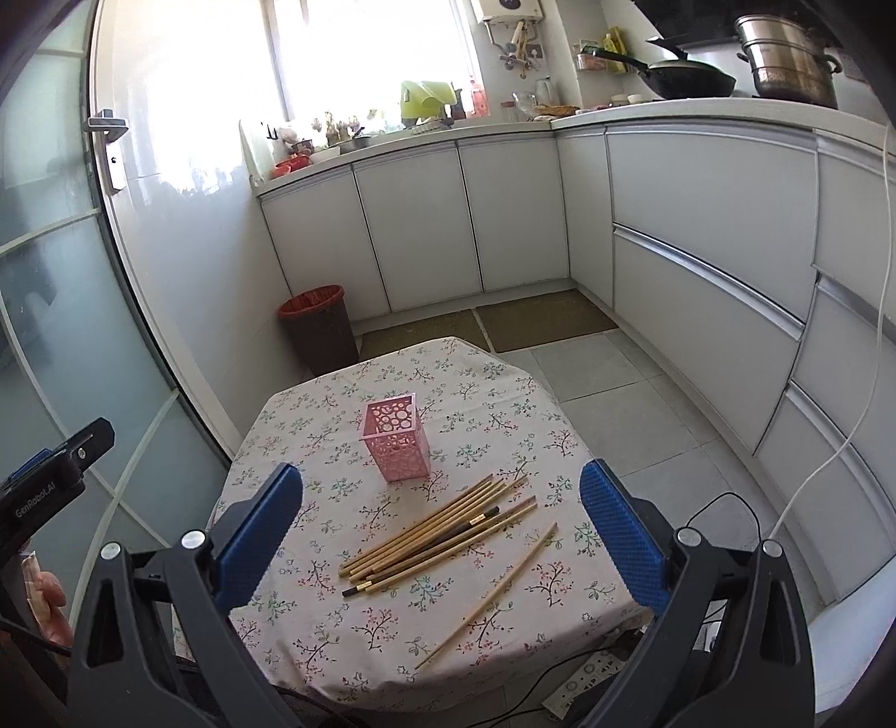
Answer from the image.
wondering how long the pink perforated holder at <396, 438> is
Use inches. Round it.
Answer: roughly 5 in
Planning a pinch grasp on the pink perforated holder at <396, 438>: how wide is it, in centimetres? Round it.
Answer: roughly 8 cm
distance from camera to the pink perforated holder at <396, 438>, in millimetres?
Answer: roughly 437 mm
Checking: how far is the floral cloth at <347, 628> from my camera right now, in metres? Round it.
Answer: roughly 0.30 m
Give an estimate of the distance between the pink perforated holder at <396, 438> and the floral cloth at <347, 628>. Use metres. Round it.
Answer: roughly 0.25 m
